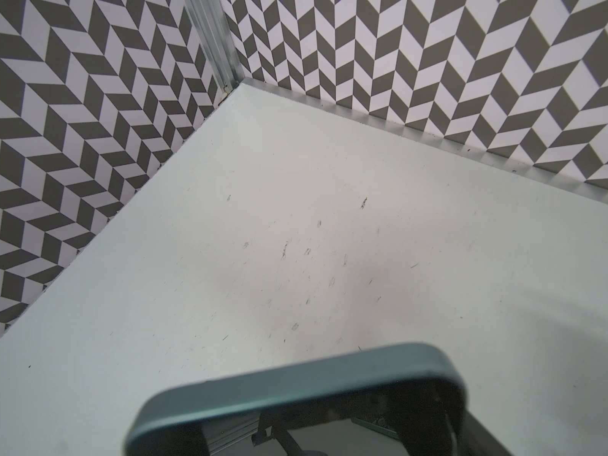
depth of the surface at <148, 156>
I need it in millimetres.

386 mm.

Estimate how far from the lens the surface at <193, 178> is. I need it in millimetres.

317 mm.

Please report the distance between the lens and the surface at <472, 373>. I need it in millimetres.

183 mm.

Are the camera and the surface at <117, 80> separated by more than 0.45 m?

Nope.

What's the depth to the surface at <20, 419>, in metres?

0.211 m.

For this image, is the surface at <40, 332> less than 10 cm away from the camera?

Nope.

